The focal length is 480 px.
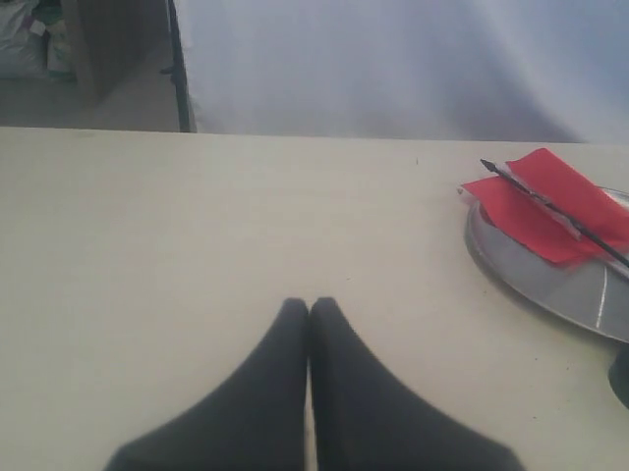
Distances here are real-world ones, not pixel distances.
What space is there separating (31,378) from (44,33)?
173.7cm

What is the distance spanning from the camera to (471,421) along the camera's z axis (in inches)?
11.96

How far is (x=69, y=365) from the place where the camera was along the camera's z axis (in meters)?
0.319

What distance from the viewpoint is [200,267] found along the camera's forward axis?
1.355 feet

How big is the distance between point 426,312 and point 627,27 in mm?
764

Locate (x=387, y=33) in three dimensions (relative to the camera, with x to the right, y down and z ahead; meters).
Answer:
(0.130, -0.313, 0.843)

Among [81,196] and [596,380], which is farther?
[81,196]

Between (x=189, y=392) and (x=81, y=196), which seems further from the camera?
(x=81, y=196)

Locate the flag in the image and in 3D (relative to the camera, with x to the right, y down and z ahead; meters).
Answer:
(550, 201), at (0.244, -0.013, 0.499)

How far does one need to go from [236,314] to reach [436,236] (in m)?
0.214

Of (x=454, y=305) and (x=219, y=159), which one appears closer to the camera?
(x=454, y=305)

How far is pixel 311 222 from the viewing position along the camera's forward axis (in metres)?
0.481

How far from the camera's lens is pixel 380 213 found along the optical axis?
50.1 cm

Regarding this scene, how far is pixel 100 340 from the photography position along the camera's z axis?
338 millimetres

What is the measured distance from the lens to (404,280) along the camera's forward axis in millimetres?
414

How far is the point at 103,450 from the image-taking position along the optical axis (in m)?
0.271

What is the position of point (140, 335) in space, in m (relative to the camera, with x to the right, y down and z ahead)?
(-0.122, 0.086, 0.344)

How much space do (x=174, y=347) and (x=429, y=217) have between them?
0.286 m
